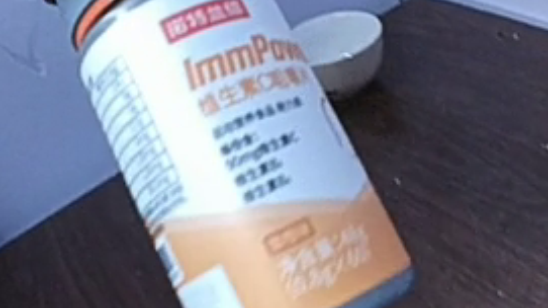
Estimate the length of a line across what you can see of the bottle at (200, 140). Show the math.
Real span: about 5.0 cm
Opposite edges: (125, 178), (317, 82)
Apparent span = sqrt((317 - 125)^2 + (178 - 82)^2) = 215 px
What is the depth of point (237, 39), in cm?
15.0
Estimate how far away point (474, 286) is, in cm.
48.9
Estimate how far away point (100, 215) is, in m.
0.709
